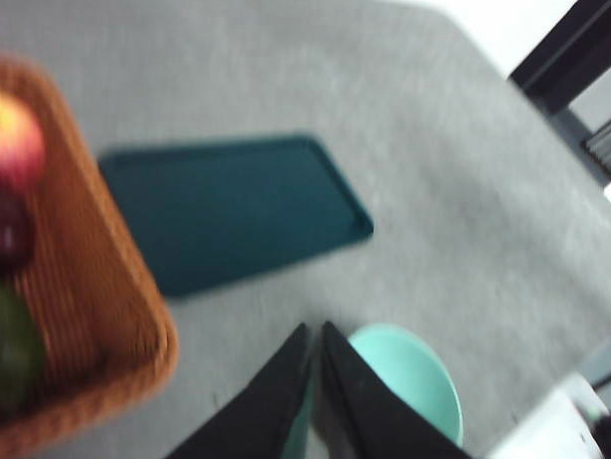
### distance from camera to point (519,49)?
a: 145 cm b: 75 cm
a

### How much distance separates the camera from point (521,382)?
a: 77 cm b: 51 cm
b

### Is point (391,136) set back farther from the camera than point (104,106)?
a: Yes b: No
a

### At what distance from the camera does point (107,131) appear?
a: 98 cm b: 45 cm
b

### Depth of point (225,284) from the viewer?
a: 90 cm b: 196 cm c: 19 cm d: 41 cm
d

### Give me the range from the camera to point (106,337).
a: 32 cm b: 65 cm
a

### Give an estimate of the distance between point (519,49) and point (521,382).
a: 82 cm b: 52 cm c: 128 cm
c

### Measure the straight-line distance from point (107,131) to point (106,337).
a: 32 cm b: 22 cm c: 15 cm
b

